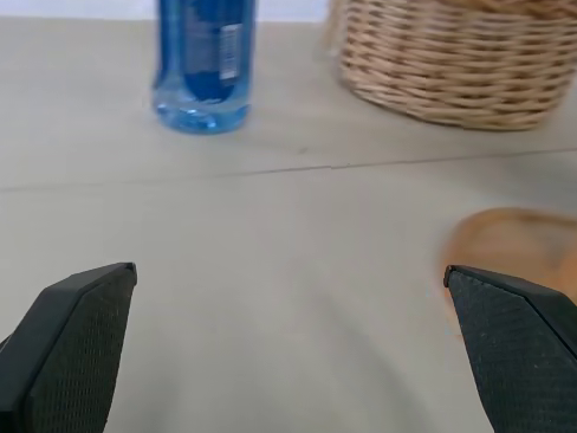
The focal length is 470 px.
The spot at (361, 8) appears at a camera distance of 15.7 inches.
The actual distance between the spot at (551, 320) and the spot at (361, 8) is close to 14.8 inches.
The distance separating the spot at (492, 114) and the spot at (416, 92) is roughly 2.4 inches.
The estimated distance from the spot at (95, 424) to the spot at (241, 58) is 10.8 inches.
